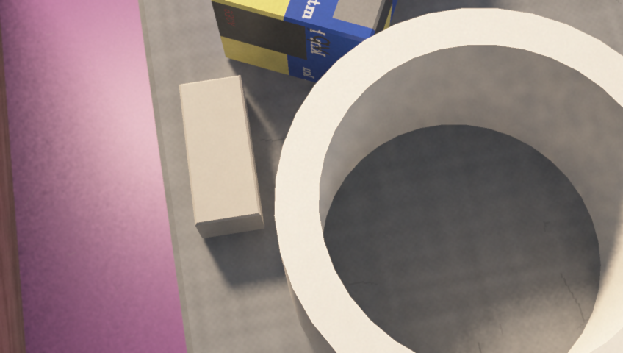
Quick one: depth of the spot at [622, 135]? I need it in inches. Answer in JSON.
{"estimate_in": 7.8}

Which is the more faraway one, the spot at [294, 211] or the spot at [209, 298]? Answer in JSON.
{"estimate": "spot at [209, 298]"}

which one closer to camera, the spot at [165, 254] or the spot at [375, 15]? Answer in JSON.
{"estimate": "spot at [375, 15]"}

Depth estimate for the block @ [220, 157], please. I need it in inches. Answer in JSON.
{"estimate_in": 8.9}

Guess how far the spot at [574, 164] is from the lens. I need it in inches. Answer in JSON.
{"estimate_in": 9.0}

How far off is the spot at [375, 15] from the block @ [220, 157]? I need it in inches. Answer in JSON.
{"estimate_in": 2.2}

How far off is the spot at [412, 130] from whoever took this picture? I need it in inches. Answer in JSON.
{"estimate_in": 9.5}

